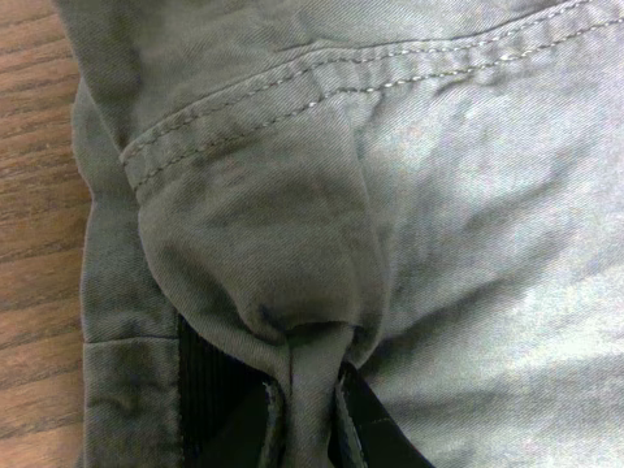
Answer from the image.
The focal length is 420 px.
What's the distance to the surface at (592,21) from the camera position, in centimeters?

The depth is 12.9 cm.

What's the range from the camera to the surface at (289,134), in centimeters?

The camera is 11.1 cm from the surface at (289,134).

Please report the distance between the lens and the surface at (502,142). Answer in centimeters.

12.5 cm from the camera.

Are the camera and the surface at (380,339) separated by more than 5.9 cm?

Yes.

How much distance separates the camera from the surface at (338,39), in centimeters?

Roughly 11.7 cm from the viewpoint.

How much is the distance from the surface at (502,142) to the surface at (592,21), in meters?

approx 0.049 m

